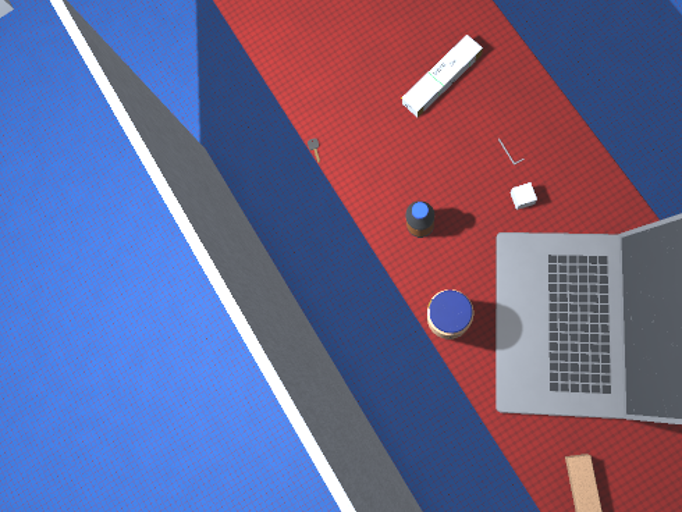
<question>Give an estimate of the distance between the surface at (589, 16) and the box at (441, 75). Reply in plain English.</question>
<answer>The box at (441, 75) lies at a distance from the surface at (589, 16) of about 1.07 m.</answer>
<question>depth check: the block at (524, 196) beyond the surface at (192, 269)? Yes or no?</question>
<answer>no</answer>
<question>What's the camera's distance to the surface at (589, 16)? Reply in plain English.</question>
<answer>From the lens, the surface at (589, 16) is about 2.31 m away.</answer>
<question>Camera distance of the box at (441, 75)? Reply in plain English.</question>
<answer>The box at (441, 75) has a depth from the camera of 1.50 m.</answer>
<question>Please estimate how far the block at (524, 196) lies from the surface at (192, 269). Reply in plain English.</question>
<answer>The segment joining the block at (524, 196) and the surface at (192, 269) has a length of 1.22 m.</answer>
<question>From where this photo was taken, how far away is the surface at (667, 420)? Reply in plain English.</question>
<answer>The scene depth at the surface at (667, 420) is 1.24 m.</answer>
<question>Could you estimate how far the surface at (613, 376) is from the camera? Reply in plain English.</question>
<answer>Along the camera's viewing axis, the surface at (613, 376) is 1.38 m out.</answer>
<question>what depth is the surface at (638, 409) at
Reply in plain English.</question>
<answer>The scene depth at the surface at (638, 409) is 1.32 m.</answer>
